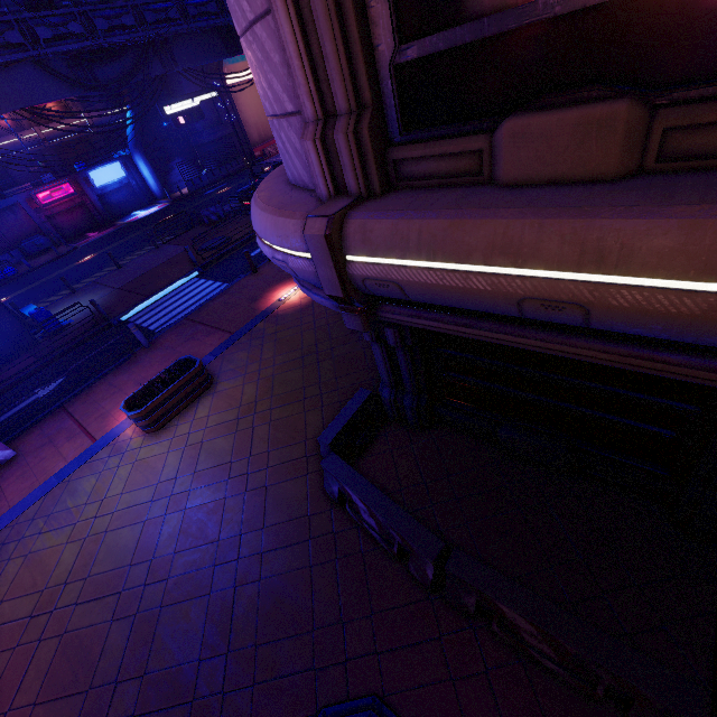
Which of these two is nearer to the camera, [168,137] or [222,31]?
[222,31]

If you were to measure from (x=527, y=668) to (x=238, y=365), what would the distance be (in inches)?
370

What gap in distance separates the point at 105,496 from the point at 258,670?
5.57 meters

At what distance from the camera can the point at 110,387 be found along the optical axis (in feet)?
39.0

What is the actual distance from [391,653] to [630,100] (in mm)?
6514

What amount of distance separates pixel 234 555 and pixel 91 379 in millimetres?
10396

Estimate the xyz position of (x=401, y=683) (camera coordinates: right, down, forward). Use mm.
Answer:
(547, 4128, 4547)

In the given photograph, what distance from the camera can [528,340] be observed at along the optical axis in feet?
13.3

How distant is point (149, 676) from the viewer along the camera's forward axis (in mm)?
5316

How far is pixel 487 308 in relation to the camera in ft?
12.5

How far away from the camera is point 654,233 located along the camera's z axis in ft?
8.50

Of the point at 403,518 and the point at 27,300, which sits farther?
the point at 27,300

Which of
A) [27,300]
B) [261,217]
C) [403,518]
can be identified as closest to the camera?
[403,518]

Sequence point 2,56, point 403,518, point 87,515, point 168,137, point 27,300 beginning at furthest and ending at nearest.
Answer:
1. point 168,137
2. point 27,300
3. point 2,56
4. point 87,515
5. point 403,518

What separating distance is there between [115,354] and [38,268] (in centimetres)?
2389

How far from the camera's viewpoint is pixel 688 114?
8.90 feet

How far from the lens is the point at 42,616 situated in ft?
21.1

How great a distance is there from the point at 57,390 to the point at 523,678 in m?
15.8

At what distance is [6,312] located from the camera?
15391mm

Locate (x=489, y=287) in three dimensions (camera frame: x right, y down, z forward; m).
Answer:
(1.28, -0.70, 3.51)

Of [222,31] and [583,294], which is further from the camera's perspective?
[222,31]

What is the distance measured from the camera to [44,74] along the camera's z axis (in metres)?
17.8

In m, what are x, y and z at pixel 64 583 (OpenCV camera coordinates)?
(-5.61, 4.28, 6.84)
